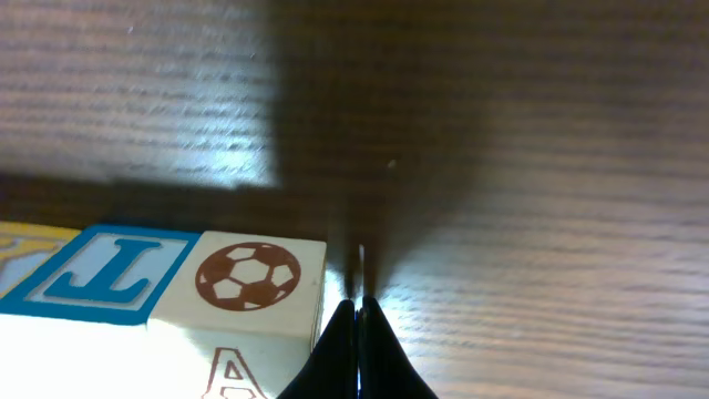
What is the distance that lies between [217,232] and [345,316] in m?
0.038

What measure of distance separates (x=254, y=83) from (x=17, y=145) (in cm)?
5.7

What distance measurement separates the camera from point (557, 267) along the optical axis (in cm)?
9.1

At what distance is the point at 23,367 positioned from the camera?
74mm

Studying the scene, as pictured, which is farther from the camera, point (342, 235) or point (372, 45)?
point (342, 235)

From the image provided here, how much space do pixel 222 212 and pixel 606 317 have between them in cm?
10.7

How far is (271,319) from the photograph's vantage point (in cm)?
7.0

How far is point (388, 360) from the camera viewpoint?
2.49 inches

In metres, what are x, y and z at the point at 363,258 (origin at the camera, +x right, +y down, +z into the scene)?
(0.003, 0.016, 0.092)

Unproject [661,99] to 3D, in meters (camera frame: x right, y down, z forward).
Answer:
(0.061, -0.020, 0.070)

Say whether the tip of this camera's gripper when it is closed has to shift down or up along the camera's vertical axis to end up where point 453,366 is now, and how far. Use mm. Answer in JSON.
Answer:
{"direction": "down", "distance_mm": 17}

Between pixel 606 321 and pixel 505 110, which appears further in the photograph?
pixel 606 321

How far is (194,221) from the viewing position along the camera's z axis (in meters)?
0.088

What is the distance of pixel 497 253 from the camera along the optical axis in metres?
0.090

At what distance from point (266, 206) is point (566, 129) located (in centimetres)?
6.8

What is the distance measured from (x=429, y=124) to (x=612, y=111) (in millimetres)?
37

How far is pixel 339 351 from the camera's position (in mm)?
69

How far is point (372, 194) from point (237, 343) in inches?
1.64

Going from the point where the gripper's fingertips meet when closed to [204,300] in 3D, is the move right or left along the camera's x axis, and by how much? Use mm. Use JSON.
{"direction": "left", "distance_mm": 30}

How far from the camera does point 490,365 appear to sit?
0.110m

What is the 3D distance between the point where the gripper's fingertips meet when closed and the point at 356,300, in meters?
0.008

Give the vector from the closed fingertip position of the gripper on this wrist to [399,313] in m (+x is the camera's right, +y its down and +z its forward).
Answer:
(0.014, -0.003, 0.006)

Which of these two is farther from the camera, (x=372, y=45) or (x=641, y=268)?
(x=641, y=268)

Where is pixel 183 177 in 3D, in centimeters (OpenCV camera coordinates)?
(-3.9, -0.5, 8.3)

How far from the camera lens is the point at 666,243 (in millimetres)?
87
